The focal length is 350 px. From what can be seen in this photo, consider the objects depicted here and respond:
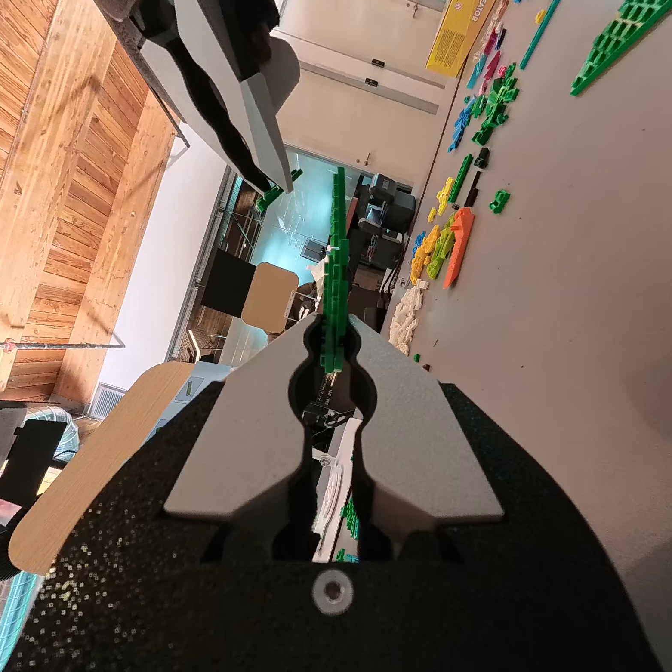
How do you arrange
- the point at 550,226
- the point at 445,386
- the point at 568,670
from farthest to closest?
1. the point at 550,226
2. the point at 445,386
3. the point at 568,670

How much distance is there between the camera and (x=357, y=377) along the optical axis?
10.1 centimetres

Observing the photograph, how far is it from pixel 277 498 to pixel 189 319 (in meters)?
4.400

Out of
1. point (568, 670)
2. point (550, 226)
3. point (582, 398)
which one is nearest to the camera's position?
point (568, 670)

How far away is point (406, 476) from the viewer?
6.9cm

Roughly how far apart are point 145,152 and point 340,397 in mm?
4435

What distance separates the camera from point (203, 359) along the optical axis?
1749 millimetres

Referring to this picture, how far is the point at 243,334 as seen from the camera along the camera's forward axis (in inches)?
159.81

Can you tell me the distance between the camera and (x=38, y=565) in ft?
1.215

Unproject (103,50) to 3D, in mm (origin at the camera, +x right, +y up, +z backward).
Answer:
(-1799, 2195, -2762)

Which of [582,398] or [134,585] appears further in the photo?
[582,398]

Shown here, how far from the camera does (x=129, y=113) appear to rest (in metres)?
3.759

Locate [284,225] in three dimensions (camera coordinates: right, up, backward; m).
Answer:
(-0.613, 1.294, -4.174)

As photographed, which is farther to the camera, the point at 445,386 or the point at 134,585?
the point at 445,386

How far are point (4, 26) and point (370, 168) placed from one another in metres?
3.204

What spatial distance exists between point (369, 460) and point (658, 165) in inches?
5.75

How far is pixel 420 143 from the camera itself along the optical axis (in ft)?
14.072

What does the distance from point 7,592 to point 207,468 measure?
4585mm

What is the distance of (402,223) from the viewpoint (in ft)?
2.107

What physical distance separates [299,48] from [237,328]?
3.313 metres

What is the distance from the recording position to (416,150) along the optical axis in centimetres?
428.3

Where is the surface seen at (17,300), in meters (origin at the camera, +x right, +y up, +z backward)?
(-2.434, 0.259, -2.620)

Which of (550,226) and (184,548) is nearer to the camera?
(184,548)
